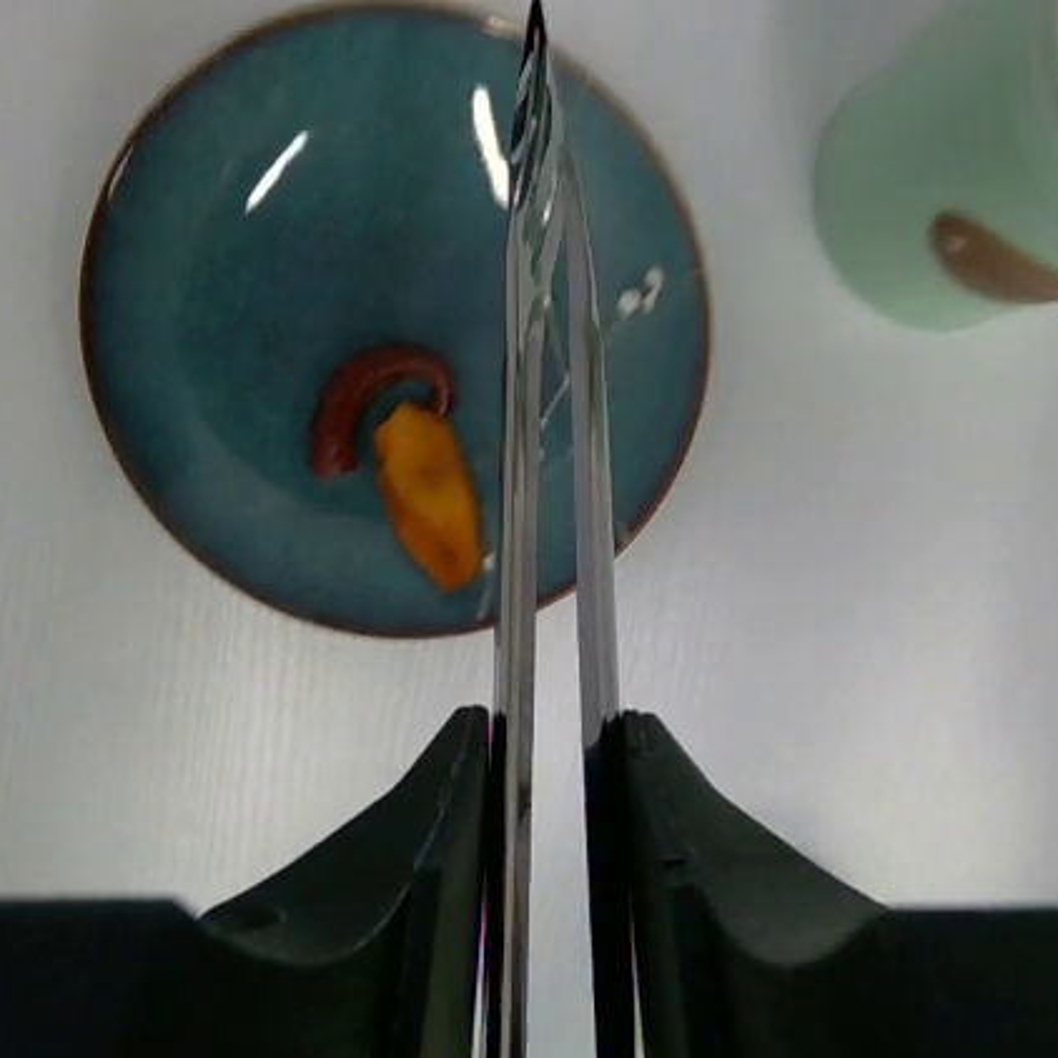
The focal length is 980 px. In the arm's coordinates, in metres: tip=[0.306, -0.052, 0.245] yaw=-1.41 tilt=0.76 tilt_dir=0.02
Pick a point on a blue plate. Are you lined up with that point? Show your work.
Blue plate: at (299, 214)
Spot straight below the gripper: (493, 600)
Error right in the image ≈ -0.069 m
Error up in the image ≈ 0.135 m
Image right, in the arm's axes = (cos(yaw), sin(yaw)) = (cos(-1.41), sin(-1.41)) = (0.160, -0.987)
Image up, in the arm's axes = (-sin(yaw), cos(yaw)) = (0.987, 0.160)
Move = error right × image right + error up × image up = -0.069 × (0.160, -0.987) + 0.135 × (0.987, 0.160) = (0.122, 0.090) m
Target = tip + move = (0.306, -0.052) + (0.122, 0.090) = (0.428, 0.038) m
Distance to move = √(0.122² + 0.090²) = 0.152 m
Lined up (within 0.02 m)? 0.152 ≥ 0.02, so no
